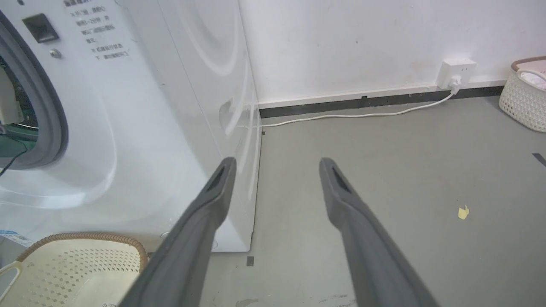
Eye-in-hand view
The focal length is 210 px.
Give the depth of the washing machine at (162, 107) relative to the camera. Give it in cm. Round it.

About 22 centimetres

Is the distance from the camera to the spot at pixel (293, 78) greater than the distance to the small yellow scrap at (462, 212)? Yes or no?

Yes

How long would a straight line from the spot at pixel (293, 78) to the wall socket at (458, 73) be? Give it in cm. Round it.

About 56 centimetres

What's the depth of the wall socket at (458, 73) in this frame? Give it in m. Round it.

About 0.69 metres

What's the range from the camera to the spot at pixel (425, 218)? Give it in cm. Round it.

About 49 centimetres

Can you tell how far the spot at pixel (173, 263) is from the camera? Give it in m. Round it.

About 0.06 metres

